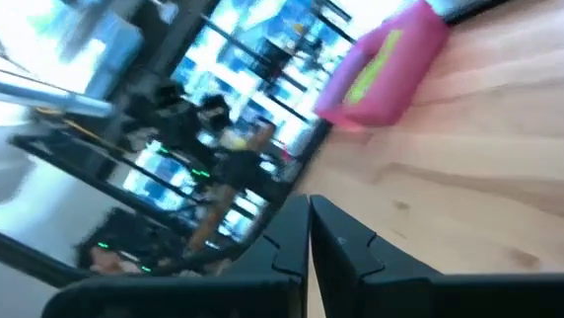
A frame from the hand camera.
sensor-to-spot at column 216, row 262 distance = 70.6 centimeters
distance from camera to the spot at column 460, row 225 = 26.7 centimeters
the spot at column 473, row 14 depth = 42.8 centimeters
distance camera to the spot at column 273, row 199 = 70.9 centimeters
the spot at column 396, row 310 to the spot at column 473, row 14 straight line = 50.3 centimeters
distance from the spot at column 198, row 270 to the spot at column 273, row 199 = 22.3 centimeters
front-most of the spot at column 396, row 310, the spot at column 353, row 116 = The spot at column 396, row 310
